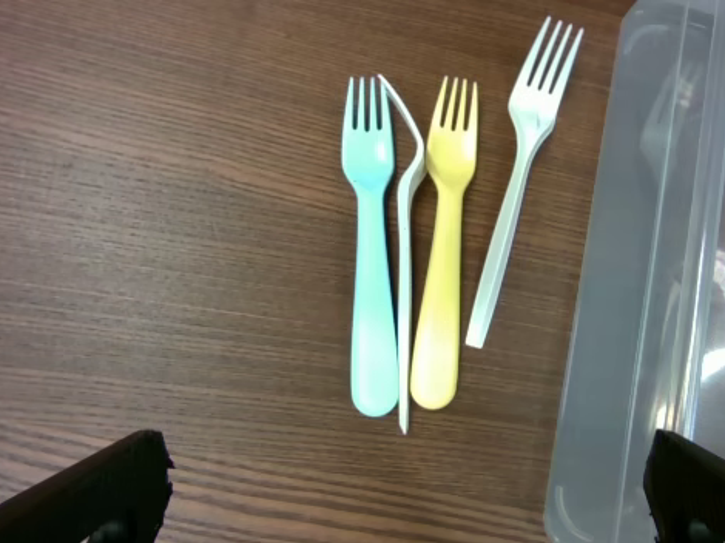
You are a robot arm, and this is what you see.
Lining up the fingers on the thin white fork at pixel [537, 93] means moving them 0.067m to the right and 0.045m up.
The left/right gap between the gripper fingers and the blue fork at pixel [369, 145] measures 0.019m to the left.
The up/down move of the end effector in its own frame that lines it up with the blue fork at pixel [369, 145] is 0.024m up.
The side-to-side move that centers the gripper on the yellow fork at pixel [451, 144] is 0.021m to the right.
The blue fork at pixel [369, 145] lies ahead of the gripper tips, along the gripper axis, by 0.173m.
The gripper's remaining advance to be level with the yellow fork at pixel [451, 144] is 0.182m.
